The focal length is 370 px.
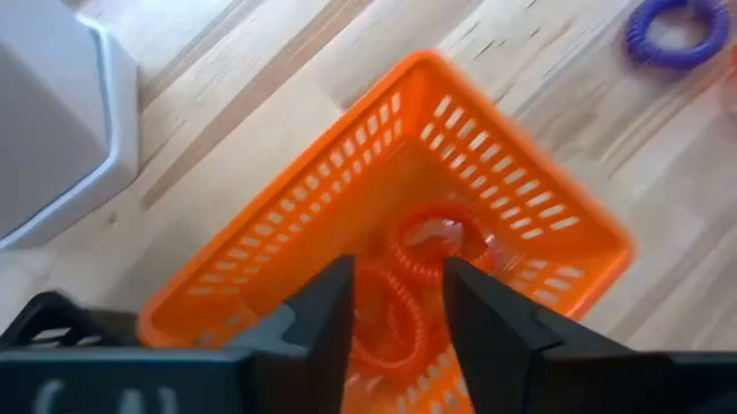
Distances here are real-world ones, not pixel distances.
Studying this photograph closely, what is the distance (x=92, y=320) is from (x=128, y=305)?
5.2 cm

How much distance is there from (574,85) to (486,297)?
0.169m

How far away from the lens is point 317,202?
0.173m

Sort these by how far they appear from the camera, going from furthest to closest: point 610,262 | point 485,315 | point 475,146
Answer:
point 475,146, point 610,262, point 485,315

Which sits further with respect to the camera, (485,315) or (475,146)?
(475,146)

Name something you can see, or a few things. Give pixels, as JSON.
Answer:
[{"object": "orange mesh basket", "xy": [507, 150]}]

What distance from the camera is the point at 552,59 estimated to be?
0.656ft

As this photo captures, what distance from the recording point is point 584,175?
193 millimetres

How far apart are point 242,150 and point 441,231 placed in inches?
4.40

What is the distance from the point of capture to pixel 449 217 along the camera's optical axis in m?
0.178

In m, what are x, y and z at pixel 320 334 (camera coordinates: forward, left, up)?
(0.062, 0.008, -0.021)

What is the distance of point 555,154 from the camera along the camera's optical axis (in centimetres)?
19.4

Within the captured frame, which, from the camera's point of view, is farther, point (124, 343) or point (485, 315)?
point (124, 343)

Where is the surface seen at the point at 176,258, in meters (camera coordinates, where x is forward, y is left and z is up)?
(0.189, 0.100, -0.024)

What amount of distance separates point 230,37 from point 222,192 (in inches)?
3.41

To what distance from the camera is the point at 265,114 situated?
0.198 meters

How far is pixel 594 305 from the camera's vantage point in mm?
186

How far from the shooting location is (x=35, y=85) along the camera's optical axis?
12.5 centimetres
